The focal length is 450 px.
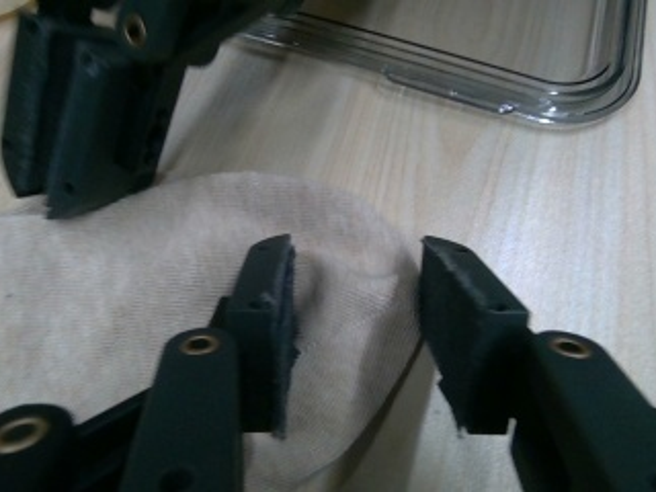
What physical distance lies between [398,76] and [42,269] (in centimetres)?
12.0

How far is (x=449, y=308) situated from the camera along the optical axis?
0.268 ft

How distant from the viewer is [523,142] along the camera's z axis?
139 mm

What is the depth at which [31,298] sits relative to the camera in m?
0.109

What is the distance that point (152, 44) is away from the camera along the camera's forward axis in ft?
0.283

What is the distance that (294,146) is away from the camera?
0.443 ft

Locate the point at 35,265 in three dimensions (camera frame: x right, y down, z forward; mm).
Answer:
(-75, 5, 111)

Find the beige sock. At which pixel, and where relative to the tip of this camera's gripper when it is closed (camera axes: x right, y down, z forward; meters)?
(138, 339), offset (-0.053, 0.015, -0.007)

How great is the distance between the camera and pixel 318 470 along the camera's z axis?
0.097 meters

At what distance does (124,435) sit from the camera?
63 mm

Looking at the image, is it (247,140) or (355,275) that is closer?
(355,275)

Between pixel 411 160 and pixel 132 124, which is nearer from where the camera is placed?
pixel 132 124

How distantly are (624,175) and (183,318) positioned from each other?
5.20 inches

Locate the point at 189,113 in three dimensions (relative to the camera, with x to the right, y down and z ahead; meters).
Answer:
(-0.044, -0.042, 0.139)

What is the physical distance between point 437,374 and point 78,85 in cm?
10.3

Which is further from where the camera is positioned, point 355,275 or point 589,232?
point 589,232

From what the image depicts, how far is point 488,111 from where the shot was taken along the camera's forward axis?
14.3 centimetres

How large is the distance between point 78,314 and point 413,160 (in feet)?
0.330
